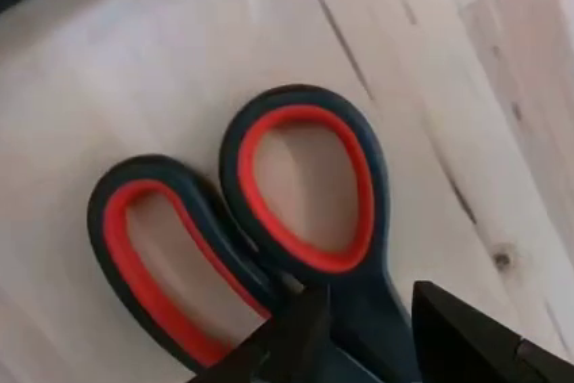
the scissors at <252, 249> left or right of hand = left
